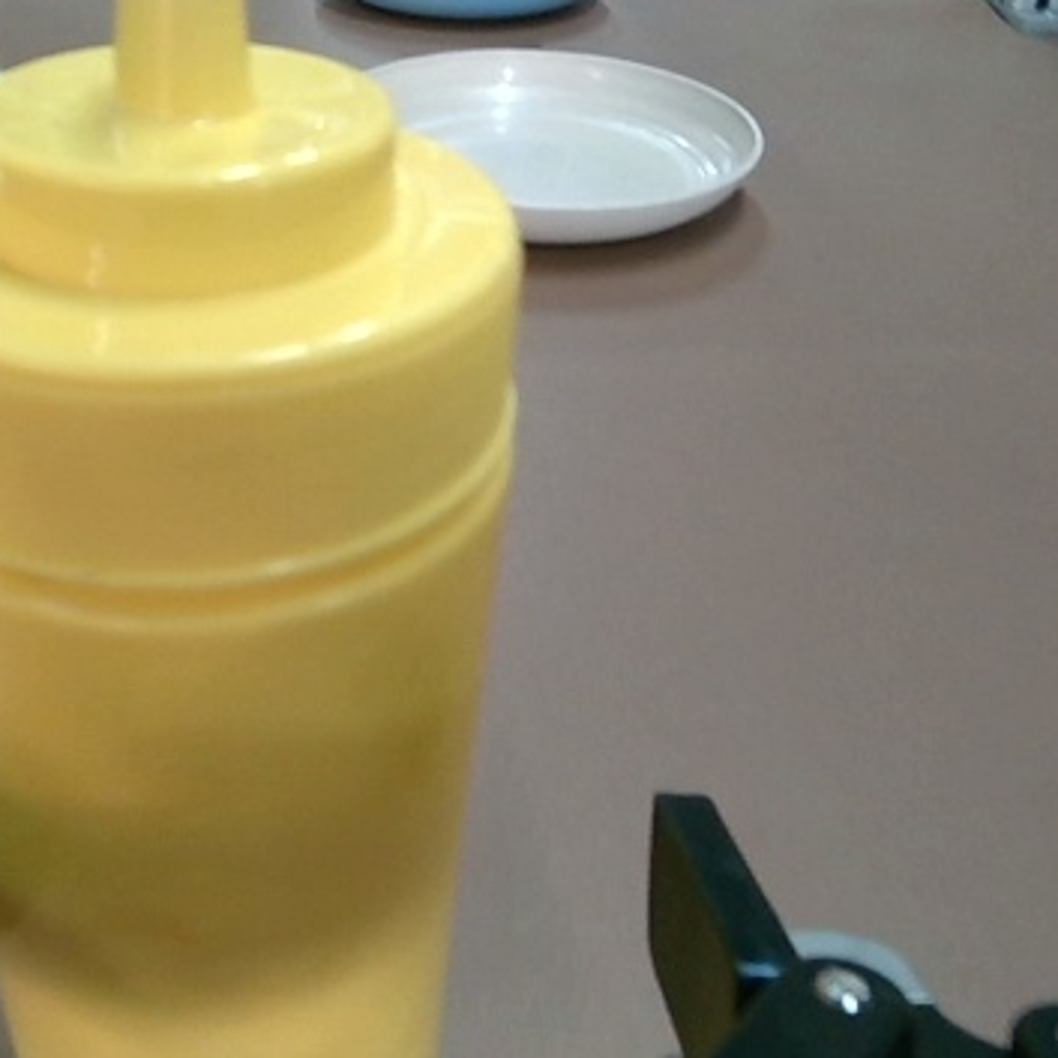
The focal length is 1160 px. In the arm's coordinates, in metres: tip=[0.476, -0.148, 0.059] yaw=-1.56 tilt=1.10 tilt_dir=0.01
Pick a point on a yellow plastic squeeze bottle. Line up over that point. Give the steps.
Yellow plastic squeeze bottle: pixel (181, 319)
Spot straight below the gripper: (320, 819)
Error right in the picture ≈ -0.006 m
Error up in the picture ≈ -0.024 m, ignoring height (the point only appears above the landing spot because of the viewpoint)
Picture right, in the arm's axes = (cos(yaw), sin(yaw)) = (cos(-1.56), sin(-1.56)) = (0.011, -1.000)
Picture up, in the arm's axes = (-sin(yaw), cos(yaw)) = (1.000, 0.011)
Move = error right × picture right + error up × picture up = -0.006 × (0.011, -1.000) + (-0.024) × (1.000, 0.011) = (-0.024, 0.006) m
Goal = tip + move = (0.476, -0.148) + (-0.024, 0.006) = (0.452, -0.142) m
Distance to move = √((-0.024)² + 0.006²) = 0.025 m
Lined up already (within 0.02 m)? 0.025 ≥ 0.02, so no
